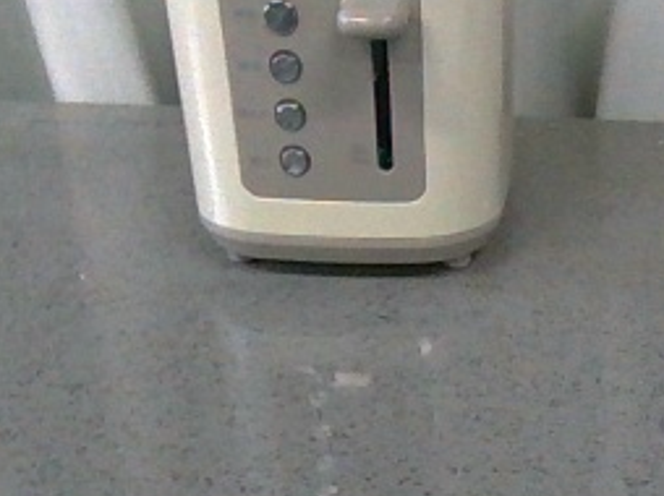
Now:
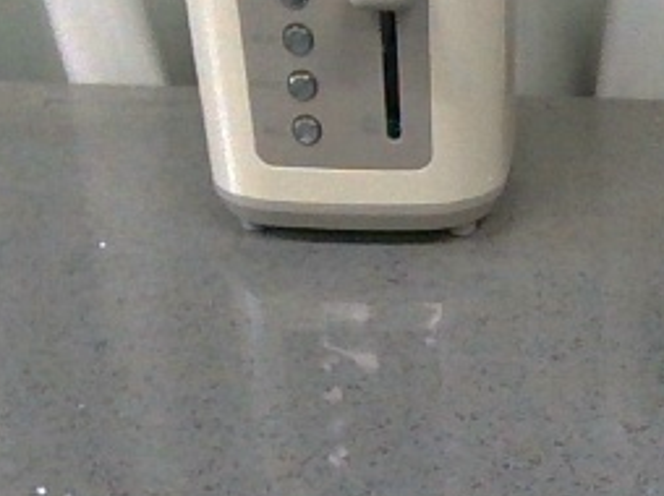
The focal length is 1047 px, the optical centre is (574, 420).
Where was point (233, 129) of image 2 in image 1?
[219, 159]
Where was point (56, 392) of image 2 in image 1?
[27, 440]
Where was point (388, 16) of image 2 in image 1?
[379, 45]
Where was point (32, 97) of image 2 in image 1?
[16, 118]
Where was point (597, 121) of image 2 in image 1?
[597, 144]
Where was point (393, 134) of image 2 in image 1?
[385, 165]
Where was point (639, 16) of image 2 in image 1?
[640, 37]
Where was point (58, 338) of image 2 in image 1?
[32, 379]
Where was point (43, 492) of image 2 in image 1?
out of view
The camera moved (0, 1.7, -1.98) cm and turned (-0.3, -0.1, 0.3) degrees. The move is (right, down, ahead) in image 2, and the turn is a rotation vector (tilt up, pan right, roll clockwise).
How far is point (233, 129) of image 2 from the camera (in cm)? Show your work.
Same point in image 1: (219, 159)
Lens distortion: small
Without the rotation = (219, 159) rotated by (0.3, 0.1, -0.3) degrees = (219, 155)
Shift in y = 155 - 129 = 26 px
Pixels from centre = 155 - 420 = -265 px
Depth = (focal length * move down - pixels from centre * move ahead) / shift = (1047 * 1.7 - (-265) * (-1.98)) / 26 = (1779.9 - 524.7) / 26 = 1255.2 / 26 = 48.3 cm
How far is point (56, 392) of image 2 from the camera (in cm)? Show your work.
Same point in image 1: (27, 440)
Lens distortion: small
Without the rotation = (27, 440) rotated by (0.3, 0.1, -0.3) degrees = (29, 437)
Shift in y = 437 - 392 = 45 px
Pixels from centre = 437 - 420 = 17 px
Depth = (focal length * move down - pixels from centre * move ahead) / shift = (1047 * 1.7 - 17 * (-1.98)) / 45 = (1779.9 - (-33.66)) / 45 = 1813.56 / 45 = 40.3 cm
